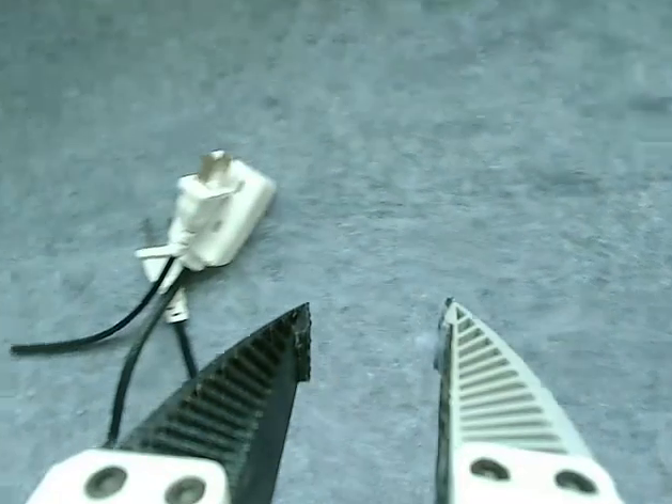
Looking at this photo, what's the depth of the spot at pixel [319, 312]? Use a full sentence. From the lens, the spot at pixel [319, 312] is about 22.6 cm away.
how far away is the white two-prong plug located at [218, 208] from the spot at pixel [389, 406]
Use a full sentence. The direct distance between the spot at pixel [389, 406] and the white two-prong plug located at [218, 208] works out to 11.8 cm.
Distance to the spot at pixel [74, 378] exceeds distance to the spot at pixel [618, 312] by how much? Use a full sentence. The difference in camera distance, the spot at pixel [74, 378] minus the spot at pixel [618, 312], is 4.2 cm.
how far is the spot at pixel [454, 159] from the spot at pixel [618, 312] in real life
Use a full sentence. In the real scene, the spot at pixel [618, 312] and the spot at pixel [454, 159] are separated by 9.5 cm, point to point.
